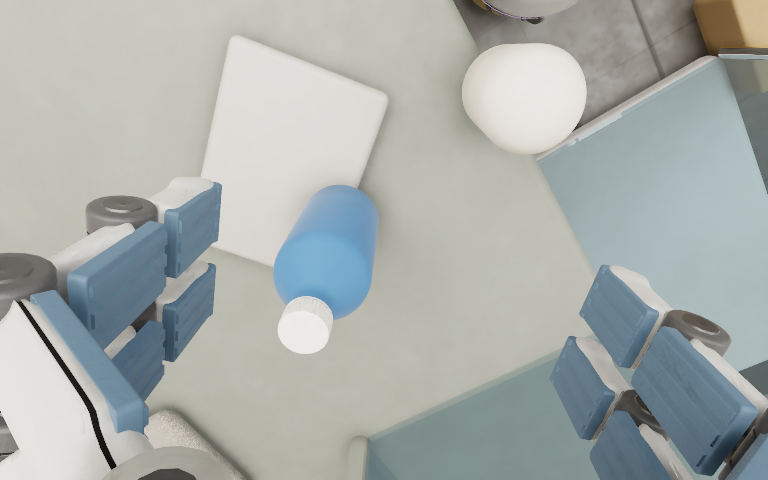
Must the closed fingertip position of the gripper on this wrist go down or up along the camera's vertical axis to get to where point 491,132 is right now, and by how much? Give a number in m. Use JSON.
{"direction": "up", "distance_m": 0.118}

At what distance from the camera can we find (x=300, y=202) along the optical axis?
0.591 metres

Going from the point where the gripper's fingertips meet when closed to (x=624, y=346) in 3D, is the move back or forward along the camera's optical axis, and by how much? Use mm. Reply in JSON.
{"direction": "back", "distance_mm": 25}

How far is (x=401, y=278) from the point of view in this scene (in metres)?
0.656

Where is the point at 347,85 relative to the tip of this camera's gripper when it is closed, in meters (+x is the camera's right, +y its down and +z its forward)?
(-0.049, -0.200, 0.383)

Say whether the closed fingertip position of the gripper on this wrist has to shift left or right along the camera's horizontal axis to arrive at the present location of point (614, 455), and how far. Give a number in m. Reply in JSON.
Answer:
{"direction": "right", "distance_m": 0.056}

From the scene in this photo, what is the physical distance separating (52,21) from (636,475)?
701 mm

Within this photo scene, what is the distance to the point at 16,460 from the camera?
80 mm

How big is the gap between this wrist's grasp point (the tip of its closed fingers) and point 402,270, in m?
0.504

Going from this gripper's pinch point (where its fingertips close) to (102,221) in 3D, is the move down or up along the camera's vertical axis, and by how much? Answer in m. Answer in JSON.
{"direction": "up", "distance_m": 0.020}

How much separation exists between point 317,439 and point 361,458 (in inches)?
3.76

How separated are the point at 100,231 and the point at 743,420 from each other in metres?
0.136

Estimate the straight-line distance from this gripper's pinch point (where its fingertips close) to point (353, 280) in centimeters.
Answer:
27.4

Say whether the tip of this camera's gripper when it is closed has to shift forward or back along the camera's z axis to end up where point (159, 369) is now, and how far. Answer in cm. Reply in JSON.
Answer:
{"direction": "back", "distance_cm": 3.0}

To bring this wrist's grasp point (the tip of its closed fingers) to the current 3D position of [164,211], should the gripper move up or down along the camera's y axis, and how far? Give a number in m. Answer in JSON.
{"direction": "up", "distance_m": 0.023}

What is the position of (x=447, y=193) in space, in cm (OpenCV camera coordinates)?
(8.6, -6.3, 60.2)

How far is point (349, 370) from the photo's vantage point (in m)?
0.727

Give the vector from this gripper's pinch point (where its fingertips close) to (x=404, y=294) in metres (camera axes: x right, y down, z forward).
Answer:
(0.026, 0.065, 0.519)

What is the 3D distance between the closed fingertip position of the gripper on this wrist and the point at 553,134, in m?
0.318

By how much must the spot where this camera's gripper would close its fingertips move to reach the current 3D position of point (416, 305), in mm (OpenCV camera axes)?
(44, 83, 526)
